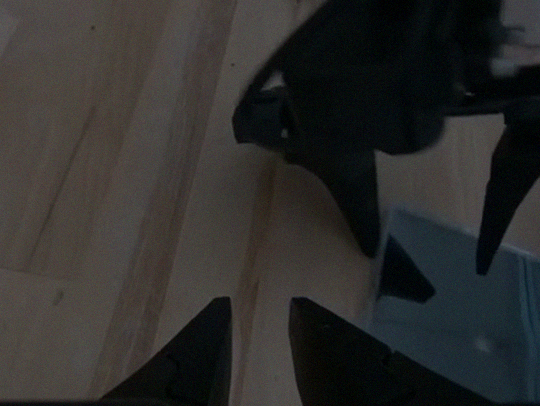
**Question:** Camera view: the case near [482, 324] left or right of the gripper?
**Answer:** right

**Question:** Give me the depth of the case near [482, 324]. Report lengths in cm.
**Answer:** 23.1

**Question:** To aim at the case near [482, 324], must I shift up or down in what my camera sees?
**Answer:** down

